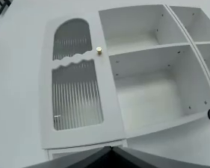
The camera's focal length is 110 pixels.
the point at (x=189, y=104) vs the small knob seen at (x=98, y=51) nearer: The small knob seen at (x=98, y=51)
shallower of the point at (x=51, y=107) and the point at (x=16, y=158): The point at (x=51, y=107)
closer: the point at (x=103, y=104) or the point at (x=185, y=46): The point at (x=103, y=104)
